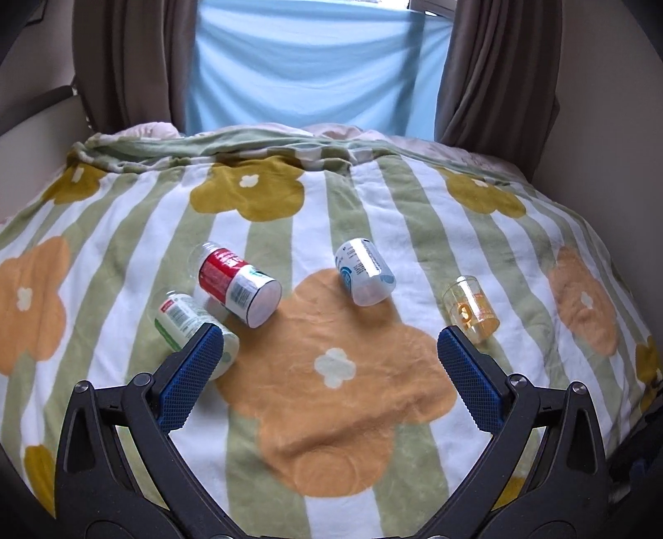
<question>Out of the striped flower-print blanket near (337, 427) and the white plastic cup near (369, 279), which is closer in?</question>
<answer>It's the striped flower-print blanket.</answer>
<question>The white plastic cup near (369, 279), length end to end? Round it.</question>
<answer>Looks like 9 cm.</answer>
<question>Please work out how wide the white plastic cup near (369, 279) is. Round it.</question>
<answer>Maybe 6 cm.</answer>
